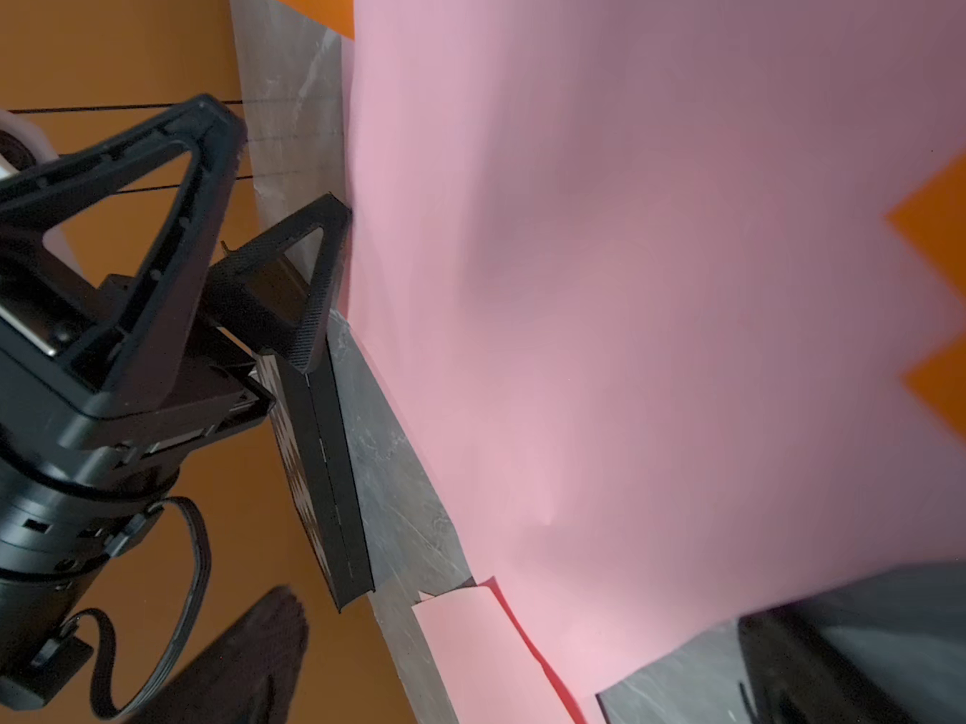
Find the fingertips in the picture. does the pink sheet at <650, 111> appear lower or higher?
The pink sheet at <650, 111> is higher in the picture.
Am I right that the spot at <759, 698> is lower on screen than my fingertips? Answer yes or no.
Yes.
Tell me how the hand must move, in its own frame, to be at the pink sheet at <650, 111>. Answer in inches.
It's 0.9 inches to the right, 3.3 inches up and 1.2 inches forward in the gripper's frame.
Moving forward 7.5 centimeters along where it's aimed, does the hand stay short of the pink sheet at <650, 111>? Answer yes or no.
No.
